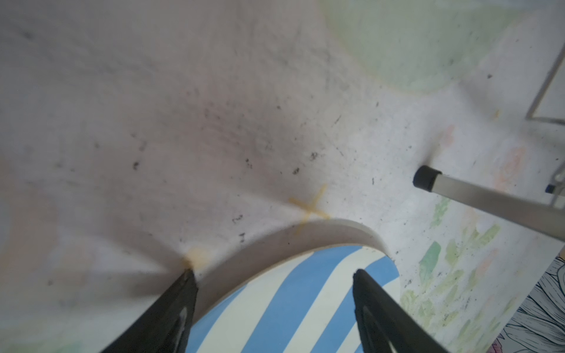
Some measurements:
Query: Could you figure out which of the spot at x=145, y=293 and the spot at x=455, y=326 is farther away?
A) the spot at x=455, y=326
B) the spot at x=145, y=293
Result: A
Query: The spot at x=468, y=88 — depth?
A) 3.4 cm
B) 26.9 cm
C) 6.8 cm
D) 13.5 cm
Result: D
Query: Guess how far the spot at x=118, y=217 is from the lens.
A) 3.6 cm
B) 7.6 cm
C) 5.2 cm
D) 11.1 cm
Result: B
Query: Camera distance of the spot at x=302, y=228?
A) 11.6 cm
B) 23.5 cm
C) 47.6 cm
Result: A
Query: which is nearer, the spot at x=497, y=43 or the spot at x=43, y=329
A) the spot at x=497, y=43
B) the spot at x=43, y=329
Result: B
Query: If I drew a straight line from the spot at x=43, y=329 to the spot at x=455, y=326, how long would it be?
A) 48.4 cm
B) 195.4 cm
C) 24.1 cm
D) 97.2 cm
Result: A
